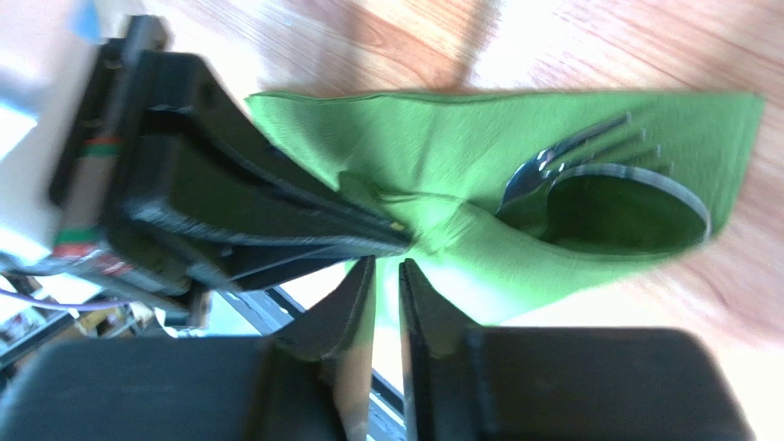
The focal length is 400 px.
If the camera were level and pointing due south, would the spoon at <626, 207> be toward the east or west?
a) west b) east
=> a
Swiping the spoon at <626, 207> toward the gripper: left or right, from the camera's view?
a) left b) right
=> a
